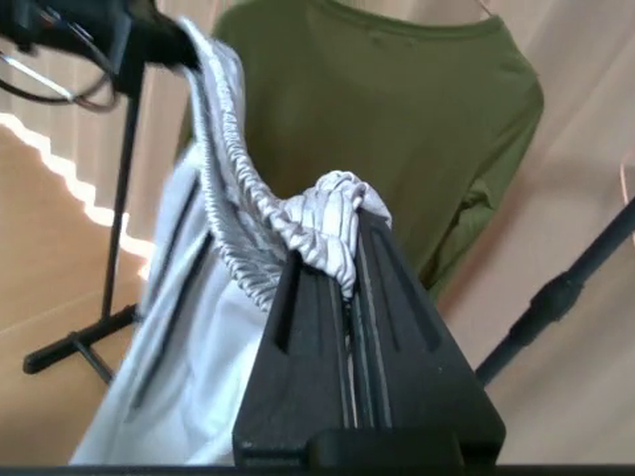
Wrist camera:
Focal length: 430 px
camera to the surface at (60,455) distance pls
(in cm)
Approximately 86.8 centimetres.
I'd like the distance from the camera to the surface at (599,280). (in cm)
Roughly 68.3 centimetres.
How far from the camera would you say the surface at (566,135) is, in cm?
I'd say 62.8 centimetres.
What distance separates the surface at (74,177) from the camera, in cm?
I'd say 134.8 centimetres.
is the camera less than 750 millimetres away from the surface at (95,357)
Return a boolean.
False
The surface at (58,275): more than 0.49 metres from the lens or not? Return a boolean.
True
